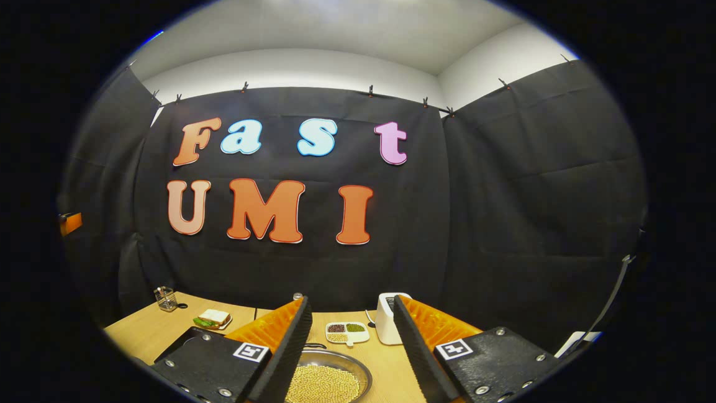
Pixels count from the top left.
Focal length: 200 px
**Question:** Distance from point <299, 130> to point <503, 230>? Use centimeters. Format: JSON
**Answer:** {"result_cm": 108.6}

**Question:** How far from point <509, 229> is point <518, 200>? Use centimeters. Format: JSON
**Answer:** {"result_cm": 14.9}

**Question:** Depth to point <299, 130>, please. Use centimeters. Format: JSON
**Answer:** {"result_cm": 89.0}

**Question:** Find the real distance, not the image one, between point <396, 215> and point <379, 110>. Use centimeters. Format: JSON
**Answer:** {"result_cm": 69.7}

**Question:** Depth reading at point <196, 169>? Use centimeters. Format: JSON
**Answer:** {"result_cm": 72.8}

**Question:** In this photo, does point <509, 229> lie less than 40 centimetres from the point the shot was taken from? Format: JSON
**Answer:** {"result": false}

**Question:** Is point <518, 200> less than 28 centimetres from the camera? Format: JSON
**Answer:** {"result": false}

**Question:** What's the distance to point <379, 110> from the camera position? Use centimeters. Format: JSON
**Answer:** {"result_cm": 107.1}

